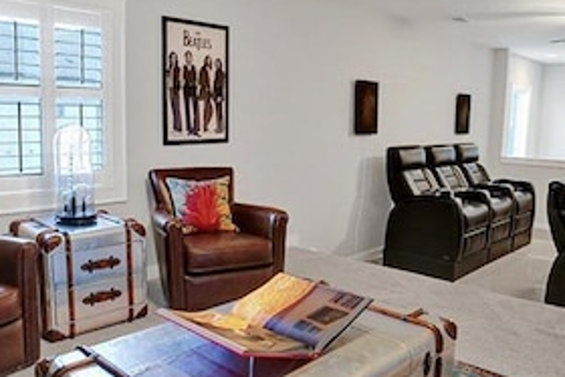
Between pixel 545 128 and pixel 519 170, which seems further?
pixel 545 128

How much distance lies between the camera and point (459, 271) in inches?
203

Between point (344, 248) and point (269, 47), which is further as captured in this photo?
point (344, 248)

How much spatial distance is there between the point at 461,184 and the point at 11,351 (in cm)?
514

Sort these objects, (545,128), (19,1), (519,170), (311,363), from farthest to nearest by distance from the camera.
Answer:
(545,128)
(519,170)
(19,1)
(311,363)

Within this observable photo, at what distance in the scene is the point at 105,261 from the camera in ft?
10.1

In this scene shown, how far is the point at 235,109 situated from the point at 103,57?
115 cm

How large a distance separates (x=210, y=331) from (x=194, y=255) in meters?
1.54

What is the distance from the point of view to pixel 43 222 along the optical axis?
10.6 ft

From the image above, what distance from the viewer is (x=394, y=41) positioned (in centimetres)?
611

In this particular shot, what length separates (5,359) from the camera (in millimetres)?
2501

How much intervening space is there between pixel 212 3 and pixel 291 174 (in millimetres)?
1645

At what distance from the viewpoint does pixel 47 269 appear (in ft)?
9.37

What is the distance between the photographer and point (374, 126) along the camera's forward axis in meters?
5.90

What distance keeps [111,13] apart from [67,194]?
1.22m

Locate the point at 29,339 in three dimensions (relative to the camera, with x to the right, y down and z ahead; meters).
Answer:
(-1.18, 0.70, 2.59)

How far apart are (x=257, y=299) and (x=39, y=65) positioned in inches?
85.4

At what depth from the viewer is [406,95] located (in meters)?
6.45

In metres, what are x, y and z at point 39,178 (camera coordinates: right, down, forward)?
(-1.49, -0.06, 3.42)

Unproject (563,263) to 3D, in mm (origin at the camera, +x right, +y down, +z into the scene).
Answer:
(2075, 550, 4046)

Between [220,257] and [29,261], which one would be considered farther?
[220,257]

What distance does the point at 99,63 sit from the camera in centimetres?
361

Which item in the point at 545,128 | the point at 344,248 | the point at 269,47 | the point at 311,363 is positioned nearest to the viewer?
the point at 311,363
